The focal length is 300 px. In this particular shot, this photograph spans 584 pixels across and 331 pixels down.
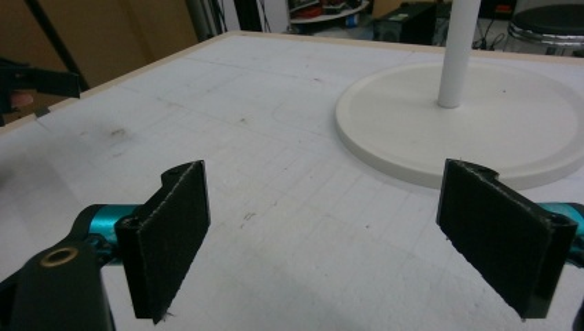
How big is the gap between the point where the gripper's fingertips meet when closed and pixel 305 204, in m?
0.10

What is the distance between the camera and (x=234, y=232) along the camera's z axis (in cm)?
20.6

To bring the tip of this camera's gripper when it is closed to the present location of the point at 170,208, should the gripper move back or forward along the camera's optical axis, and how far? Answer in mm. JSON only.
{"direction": "back", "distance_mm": 39}

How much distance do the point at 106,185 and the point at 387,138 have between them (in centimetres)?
25.3

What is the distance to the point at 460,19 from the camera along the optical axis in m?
0.23

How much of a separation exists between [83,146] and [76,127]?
0.219 feet

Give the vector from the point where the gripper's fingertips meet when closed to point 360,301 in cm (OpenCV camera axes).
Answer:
(2.7, 6.2, 4.3)

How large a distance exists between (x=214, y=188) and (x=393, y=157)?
144 millimetres

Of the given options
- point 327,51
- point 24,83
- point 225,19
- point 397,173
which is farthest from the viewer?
point 225,19

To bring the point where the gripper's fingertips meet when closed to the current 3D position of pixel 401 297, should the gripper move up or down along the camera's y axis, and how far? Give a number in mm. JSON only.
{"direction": "down", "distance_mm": 59}

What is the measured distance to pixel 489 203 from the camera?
0.254ft

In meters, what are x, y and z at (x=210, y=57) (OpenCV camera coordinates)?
(-0.146, -0.195, 0.535)

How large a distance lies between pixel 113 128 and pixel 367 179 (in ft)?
1.03

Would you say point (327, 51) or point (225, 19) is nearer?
point (327, 51)

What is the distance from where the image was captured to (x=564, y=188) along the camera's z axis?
19.0 centimetres

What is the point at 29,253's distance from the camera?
22.0 cm

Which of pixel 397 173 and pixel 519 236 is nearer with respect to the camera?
pixel 519 236

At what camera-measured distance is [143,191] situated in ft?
0.85

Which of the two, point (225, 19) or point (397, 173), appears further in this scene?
point (225, 19)

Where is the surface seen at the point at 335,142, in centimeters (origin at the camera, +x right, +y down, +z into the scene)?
(4.0, -2.1, 27.0)

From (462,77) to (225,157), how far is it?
21.7 cm

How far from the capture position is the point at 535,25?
96.3 cm

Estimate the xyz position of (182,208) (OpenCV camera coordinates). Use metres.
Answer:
(-0.029, 0.011, 0.080)

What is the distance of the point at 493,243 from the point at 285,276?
0.396 ft

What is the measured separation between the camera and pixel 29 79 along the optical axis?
28.1 centimetres

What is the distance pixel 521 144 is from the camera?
210 mm

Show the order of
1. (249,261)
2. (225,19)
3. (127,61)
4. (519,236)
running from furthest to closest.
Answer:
(127,61), (225,19), (249,261), (519,236)
